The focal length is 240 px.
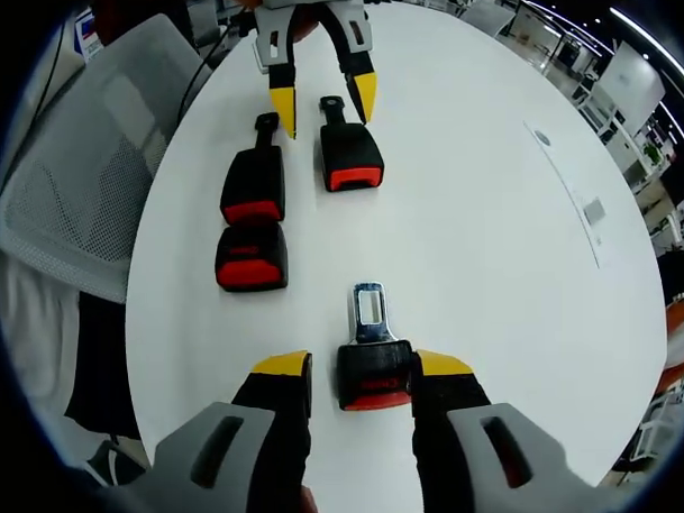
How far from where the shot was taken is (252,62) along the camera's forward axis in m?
0.342

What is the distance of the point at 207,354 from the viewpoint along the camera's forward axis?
0.498ft

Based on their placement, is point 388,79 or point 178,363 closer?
point 178,363

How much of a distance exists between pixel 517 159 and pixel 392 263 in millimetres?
280

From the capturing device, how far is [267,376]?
81 mm

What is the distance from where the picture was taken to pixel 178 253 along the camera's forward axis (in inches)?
7.14

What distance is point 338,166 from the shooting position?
184 millimetres

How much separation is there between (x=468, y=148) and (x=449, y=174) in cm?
7.4

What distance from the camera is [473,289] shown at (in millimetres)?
184

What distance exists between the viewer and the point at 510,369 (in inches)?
6.16

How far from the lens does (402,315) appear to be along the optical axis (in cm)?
17.3

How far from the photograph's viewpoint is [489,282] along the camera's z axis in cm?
18.7

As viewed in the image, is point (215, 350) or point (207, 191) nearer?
point (215, 350)

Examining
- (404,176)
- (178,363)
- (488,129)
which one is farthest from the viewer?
(488,129)

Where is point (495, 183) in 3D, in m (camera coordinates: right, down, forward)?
(0.187, -0.089, 0.238)

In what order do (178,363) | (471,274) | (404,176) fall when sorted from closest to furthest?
(178,363) → (471,274) → (404,176)

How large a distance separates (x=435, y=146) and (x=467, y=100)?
7.93 inches

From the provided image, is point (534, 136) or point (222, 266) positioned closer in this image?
point (222, 266)

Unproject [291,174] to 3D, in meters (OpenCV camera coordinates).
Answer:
(-0.049, -0.079, 0.219)

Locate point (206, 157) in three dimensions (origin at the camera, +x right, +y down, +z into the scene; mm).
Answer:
(-158, -113, 227)

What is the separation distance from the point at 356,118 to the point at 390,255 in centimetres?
18.4

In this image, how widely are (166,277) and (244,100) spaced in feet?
0.887

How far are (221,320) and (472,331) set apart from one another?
0.660ft
